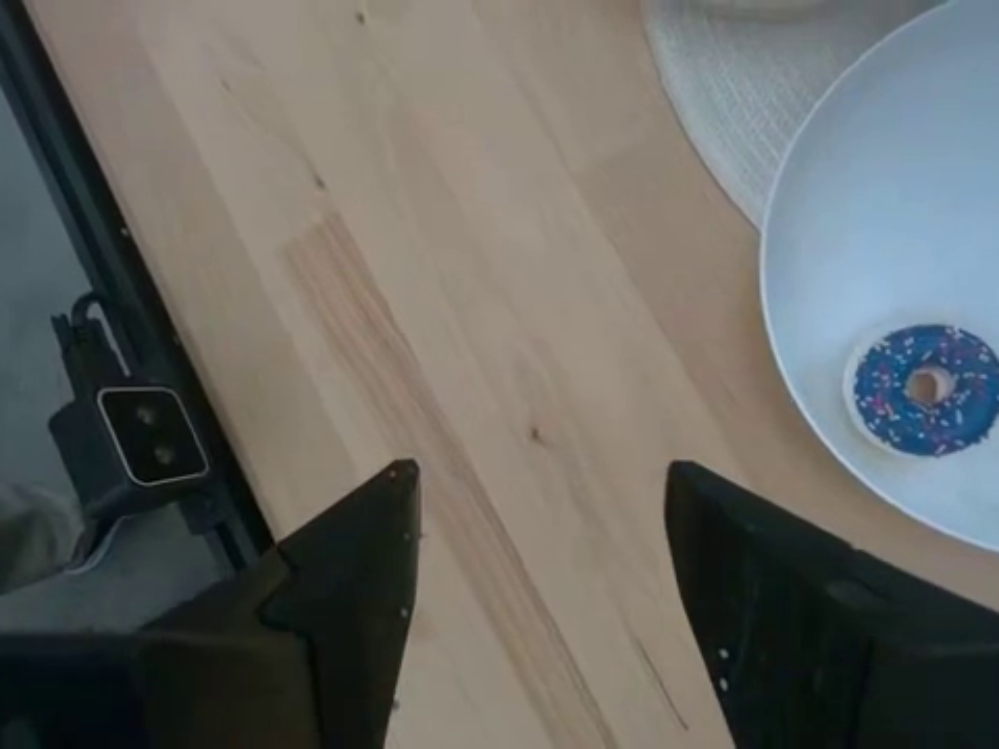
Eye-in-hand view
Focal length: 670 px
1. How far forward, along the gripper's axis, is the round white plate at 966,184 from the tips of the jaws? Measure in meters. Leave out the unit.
0.156
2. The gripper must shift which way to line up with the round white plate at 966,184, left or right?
right
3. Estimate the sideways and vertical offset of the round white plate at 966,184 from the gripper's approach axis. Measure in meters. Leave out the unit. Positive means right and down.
(0.162, -0.035)
